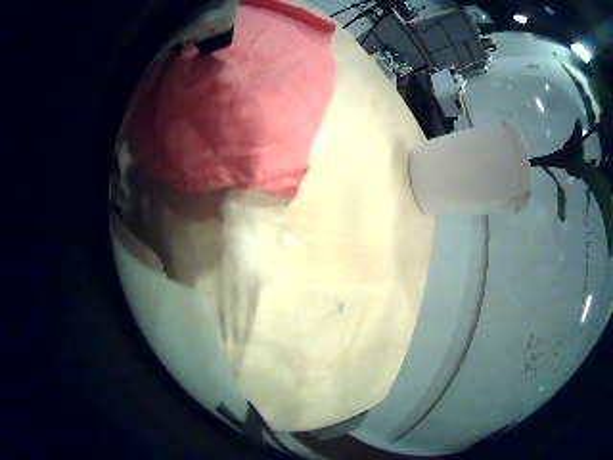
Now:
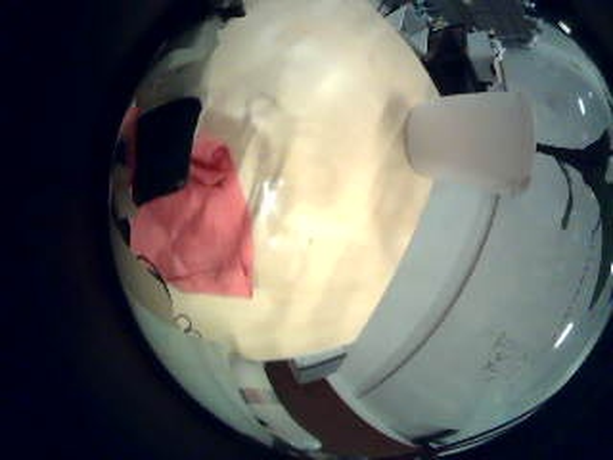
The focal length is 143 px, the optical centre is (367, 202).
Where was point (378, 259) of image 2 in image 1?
[402, 310]
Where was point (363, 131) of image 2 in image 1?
[378, 177]
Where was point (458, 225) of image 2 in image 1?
[457, 256]
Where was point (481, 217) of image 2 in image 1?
[477, 243]
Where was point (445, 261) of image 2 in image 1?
[453, 295]
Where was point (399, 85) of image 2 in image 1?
[398, 132]
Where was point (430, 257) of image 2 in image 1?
[437, 296]
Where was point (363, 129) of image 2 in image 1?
[378, 175]
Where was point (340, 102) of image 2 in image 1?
[357, 148]
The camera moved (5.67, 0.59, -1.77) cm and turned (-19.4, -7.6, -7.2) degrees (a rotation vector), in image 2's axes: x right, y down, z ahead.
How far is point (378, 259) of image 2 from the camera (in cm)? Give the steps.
In image 1: (402, 310)
Lens distortion: too large to triangulate
Estimated depth ≈ 29.8 cm
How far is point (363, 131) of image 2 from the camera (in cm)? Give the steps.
In image 1: (378, 177)
Lens distortion: small
Corrected for the turn = (378, 177) rotated by (19.4, 7.6, 7.2) degrees = (407, 124)
Disparity in x = 407 − 363 = 44 px
Pixels from centre = 407 − 367 = 40 px
Depth = (focal length × move right − pixels from centre × move ahead) / disparity = (143 × 5.67 − 40 × (-1.77)) / 44 = (810.81 − (-70.8)) / 44 = 881.61 / 44 = 20.0 cm
